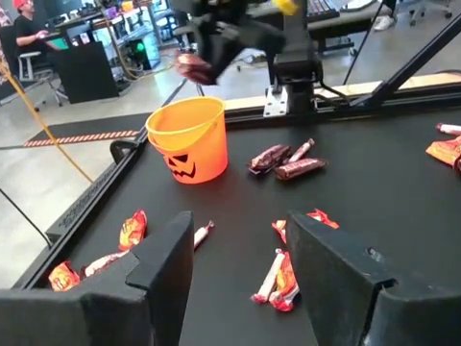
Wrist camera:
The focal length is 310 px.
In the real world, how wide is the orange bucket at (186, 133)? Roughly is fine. 13cm
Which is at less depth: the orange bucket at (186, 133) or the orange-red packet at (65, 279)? the orange-red packet
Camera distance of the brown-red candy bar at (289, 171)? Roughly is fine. 51cm
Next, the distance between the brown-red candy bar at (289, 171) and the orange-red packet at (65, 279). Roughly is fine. 37cm
